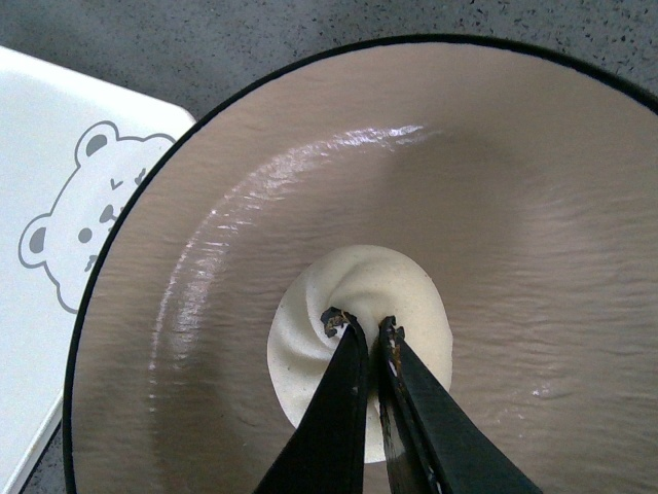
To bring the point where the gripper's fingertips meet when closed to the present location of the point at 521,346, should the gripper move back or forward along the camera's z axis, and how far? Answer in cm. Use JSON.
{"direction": "forward", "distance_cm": 2.7}

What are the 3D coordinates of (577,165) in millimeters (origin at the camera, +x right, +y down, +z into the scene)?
(78, -28, 127)

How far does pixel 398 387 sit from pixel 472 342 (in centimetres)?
6.9

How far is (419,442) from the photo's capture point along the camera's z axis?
64 mm

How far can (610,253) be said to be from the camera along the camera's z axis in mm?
123

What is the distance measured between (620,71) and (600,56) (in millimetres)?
11

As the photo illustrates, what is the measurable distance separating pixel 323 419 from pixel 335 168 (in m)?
0.116

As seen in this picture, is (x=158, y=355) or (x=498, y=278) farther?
(x=158, y=355)

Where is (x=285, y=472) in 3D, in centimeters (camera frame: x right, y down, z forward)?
(-0.6, 3.1, 5.8)

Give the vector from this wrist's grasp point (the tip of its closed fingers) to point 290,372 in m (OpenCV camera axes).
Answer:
(-0.018, 0.009, 0.002)

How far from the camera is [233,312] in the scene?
0.167m

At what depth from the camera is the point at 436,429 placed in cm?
6.6

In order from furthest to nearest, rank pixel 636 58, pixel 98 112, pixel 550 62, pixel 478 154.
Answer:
1. pixel 98 112
2. pixel 636 58
3. pixel 478 154
4. pixel 550 62

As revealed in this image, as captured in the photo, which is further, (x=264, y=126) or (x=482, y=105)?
(x=264, y=126)

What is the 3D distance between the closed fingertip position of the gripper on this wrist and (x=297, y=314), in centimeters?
1.8

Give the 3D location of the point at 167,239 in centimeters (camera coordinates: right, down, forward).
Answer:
(-6.7, -0.6, 16.9)

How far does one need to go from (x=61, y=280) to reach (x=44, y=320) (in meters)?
0.024

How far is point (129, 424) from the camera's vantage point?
0.495 feet

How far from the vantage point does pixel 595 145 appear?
12.3cm

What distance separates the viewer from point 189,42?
10.39 inches

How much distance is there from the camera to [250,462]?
14.6 centimetres

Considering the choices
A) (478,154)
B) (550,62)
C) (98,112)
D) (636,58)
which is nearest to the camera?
(550,62)

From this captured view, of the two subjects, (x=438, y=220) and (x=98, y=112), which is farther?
(x=98, y=112)

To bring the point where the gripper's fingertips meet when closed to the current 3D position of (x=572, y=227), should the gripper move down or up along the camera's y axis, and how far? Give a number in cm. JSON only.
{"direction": "up", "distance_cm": 2.9}

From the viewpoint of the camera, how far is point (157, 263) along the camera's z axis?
0.549ft

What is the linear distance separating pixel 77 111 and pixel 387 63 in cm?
23.4

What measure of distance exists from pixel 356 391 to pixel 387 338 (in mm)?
17
